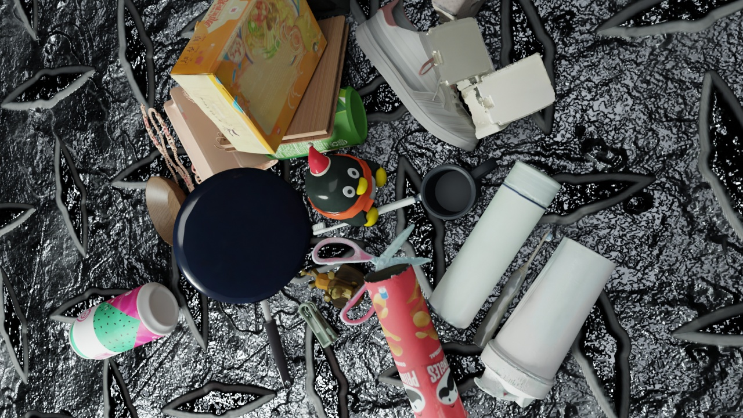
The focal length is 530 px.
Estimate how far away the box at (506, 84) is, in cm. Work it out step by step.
Edge pixels: (447, 22), (502, 130)
Actual span across the view: about 14.1 cm
Span in pixels = sqrt((502 - 447)^2 + (130 - 22)^2) = 121 px
Distance from the camera = focal length * actual span / span in pixels = 530 * 14.1 / 121 = 61.8 cm
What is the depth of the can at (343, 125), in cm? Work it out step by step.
Edge pixels: (275, 158), (352, 87)
Actual span across the view: about 15.1 cm
Span in pixels = sqrt((352 - 275)^2 + (158 - 87)^2) = 105 px
Distance from the camera = focal length * actual span / span in pixels = 530 * 15.1 / 105 = 76.2 cm
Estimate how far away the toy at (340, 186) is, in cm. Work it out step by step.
Edge pixels: (307, 160), (386, 180)
Actual span across the view: about 11.3 cm
Span in pixels = sqrt((386 - 307)^2 + (180 - 160)^2) = 81 px
Distance from the camera = focal length * actual span / span in pixels = 530 * 11.3 / 81 = 73.9 cm
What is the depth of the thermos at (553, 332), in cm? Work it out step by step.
Edge pixels: (582, 244), (500, 398)
Actual span across the view: about 22.3 cm
Span in pixels = sqrt((582 - 500)^2 + (398 - 244)^2) = 174 px
Distance from the camera = focal length * actual span / span in pixels = 530 * 22.3 / 174 = 67.9 cm
